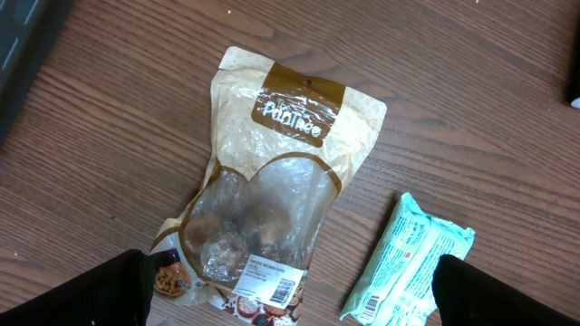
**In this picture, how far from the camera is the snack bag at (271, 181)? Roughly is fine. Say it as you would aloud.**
ten inches

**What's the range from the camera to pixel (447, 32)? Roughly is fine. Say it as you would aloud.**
eleven inches

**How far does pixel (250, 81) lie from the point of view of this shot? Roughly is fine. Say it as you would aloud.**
ten inches

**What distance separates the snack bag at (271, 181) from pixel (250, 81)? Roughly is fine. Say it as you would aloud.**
three inches

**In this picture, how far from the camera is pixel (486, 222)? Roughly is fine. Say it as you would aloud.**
eleven inches

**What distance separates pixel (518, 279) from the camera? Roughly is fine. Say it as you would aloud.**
eleven inches

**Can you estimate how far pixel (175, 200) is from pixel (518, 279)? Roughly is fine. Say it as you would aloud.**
thirteen inches

